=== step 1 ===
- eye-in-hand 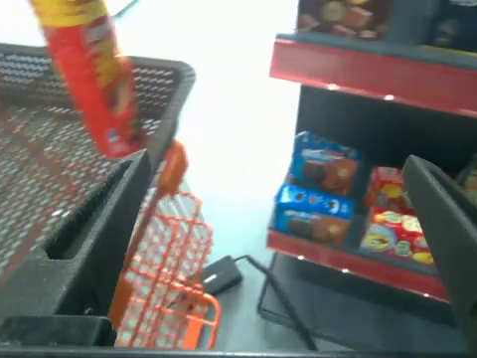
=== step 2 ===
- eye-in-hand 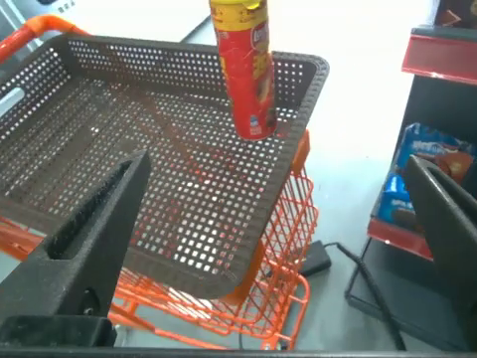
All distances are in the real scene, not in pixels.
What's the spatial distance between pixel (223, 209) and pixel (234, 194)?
2.4 cm
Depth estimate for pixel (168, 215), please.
43.1 cm
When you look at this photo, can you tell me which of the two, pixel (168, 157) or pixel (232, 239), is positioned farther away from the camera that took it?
Pixel (168, 157)
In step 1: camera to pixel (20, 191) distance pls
39.6 cm
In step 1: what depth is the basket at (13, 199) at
38.9 cm
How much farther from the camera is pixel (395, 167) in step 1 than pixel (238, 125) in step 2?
30.9 cm
